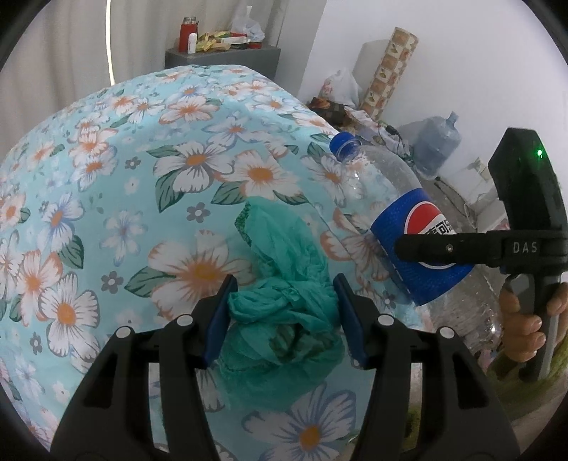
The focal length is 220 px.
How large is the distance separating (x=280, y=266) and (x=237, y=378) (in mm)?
69

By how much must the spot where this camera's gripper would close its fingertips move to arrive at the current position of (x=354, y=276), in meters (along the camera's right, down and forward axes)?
(0.054, 0.003, 0.029)

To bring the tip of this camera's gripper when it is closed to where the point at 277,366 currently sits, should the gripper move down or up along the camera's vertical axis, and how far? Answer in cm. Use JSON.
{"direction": "down", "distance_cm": 3.5}

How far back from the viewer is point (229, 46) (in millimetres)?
725

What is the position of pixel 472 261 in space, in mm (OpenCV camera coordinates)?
(105, 19, 88)

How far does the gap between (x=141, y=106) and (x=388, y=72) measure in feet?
4.596

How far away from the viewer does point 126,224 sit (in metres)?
0.136

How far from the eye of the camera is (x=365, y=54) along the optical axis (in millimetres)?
1161

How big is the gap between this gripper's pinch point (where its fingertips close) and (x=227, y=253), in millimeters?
45

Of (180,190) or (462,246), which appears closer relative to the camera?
(462,246)

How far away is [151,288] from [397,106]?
1.691 meters

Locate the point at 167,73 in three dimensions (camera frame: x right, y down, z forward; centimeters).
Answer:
(-23.5, -30.7, 30.8)

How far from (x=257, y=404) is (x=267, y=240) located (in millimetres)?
97

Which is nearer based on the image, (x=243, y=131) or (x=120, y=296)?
(x=120, y=296)

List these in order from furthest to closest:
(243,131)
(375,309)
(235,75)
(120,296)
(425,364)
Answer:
(235,75)
(243,131)
(120,296)
(375,309)
(425,364)

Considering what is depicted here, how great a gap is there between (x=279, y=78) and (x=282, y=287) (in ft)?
4.785

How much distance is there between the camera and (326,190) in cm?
20.7

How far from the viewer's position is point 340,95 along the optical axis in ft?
4.079

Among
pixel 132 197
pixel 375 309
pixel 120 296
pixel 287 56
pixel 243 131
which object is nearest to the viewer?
pixel 375 309

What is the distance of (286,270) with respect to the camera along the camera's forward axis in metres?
0.107

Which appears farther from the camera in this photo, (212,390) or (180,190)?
(180,190)

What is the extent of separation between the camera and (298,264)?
110mm

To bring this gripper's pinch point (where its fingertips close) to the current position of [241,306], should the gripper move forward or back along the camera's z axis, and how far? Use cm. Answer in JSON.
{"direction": "back", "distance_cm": 3.8}

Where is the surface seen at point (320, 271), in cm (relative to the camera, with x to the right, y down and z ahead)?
(1.8, 2.3, 11.2)

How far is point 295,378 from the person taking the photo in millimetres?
95

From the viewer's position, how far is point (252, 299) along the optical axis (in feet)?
0.315

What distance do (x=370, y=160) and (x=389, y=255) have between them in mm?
87
